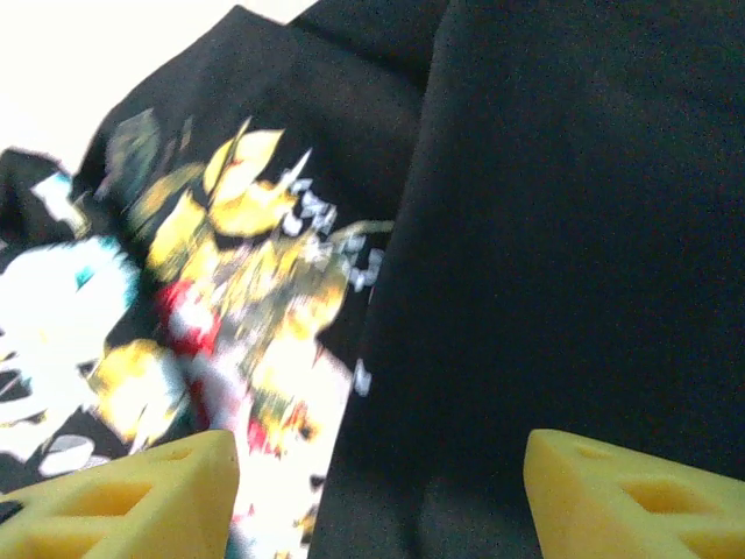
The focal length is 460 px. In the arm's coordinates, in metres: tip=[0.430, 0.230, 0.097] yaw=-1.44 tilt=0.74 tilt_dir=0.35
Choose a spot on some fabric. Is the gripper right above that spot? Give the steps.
Fabric: at (391, 261)
Going straight down, the gripper lands at: (405, 440)
Gap right in the picture ≈ -0.003 m
Gap up in the picture ≈ 0.050 m
Picture right, in the arm's axes = (cos(yaw), sin(yaw)) = (cos(-1.44), sin(-1.44)) = (0.130, -0.991)
Picture up, in the arm's axes = (-sin(yaw), cos(yaw)) = (0.991, 0.130)
Move = gap right * picture right + gap up * picture up = -0.003 * (0.130, -0.991) + 0.050 * (0.991, 0.130) = (0.049, 0.009) m
New position = tip + move = (0.430, 0.230) + (0.049, 0.009) = (0.479, 0.239) m
Length of the move = sqrt(0.049^2 + 0.009^2) = 0.050 m
Lined up (within 0.02 m)? 0.050 >= 0.02, so no
